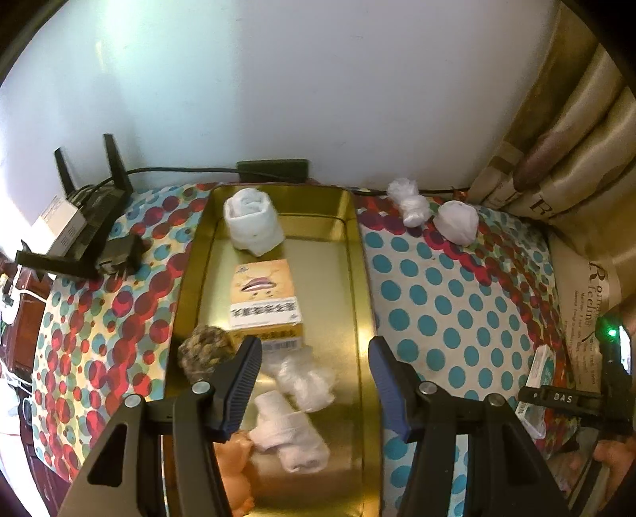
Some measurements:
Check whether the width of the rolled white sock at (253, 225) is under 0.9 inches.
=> no
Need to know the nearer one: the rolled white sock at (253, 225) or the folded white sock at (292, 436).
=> folded white sock
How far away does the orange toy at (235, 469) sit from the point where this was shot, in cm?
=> 12.0
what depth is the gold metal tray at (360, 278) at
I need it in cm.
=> 21.3
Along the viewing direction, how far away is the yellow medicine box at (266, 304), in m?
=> 0.168
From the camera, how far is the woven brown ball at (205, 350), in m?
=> 0.151
